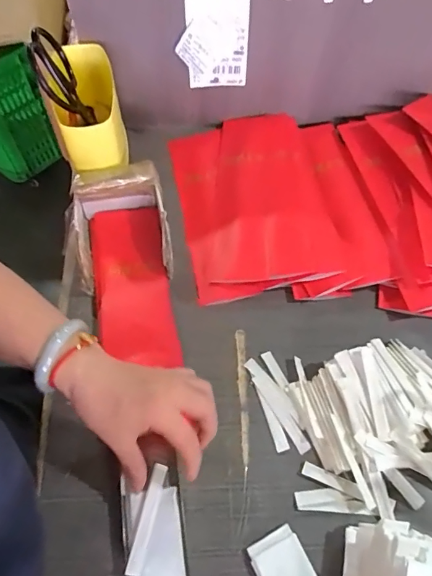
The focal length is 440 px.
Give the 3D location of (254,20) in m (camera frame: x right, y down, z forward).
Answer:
(0.048, -0.323, 0.548)

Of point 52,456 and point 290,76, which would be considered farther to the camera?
point 290,76

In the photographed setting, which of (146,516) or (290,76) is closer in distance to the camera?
(146,516)

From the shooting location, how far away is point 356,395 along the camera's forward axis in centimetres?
43.4

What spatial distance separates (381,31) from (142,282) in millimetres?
436

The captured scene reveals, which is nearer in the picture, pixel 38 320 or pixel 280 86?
pixel 38 320

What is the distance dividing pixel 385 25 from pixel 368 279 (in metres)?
0.32

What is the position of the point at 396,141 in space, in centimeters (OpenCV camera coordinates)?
(24.5, -19.7, 59.7)

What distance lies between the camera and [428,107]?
24.69 inches

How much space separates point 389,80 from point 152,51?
1.070ft

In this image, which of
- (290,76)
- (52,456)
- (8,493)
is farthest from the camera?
(290,76)

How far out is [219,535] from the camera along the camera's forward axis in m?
0.40

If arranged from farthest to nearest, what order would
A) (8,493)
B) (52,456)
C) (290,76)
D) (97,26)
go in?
(290,76), (97,26), (52,456), (8,493)

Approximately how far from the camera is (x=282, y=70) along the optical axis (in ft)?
1.98

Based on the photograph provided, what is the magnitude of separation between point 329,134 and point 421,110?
12.9 centimetres

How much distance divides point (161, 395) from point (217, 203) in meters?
0.29

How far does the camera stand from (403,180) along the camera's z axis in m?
0.57

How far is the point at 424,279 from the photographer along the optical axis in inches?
19.52

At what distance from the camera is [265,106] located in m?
0.65

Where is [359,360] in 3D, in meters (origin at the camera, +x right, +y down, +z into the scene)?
(0.150, 0.076, 0.450)

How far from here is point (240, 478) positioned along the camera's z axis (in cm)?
42.5

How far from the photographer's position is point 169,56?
1.912ft

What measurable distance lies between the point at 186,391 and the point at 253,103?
44.4 cm
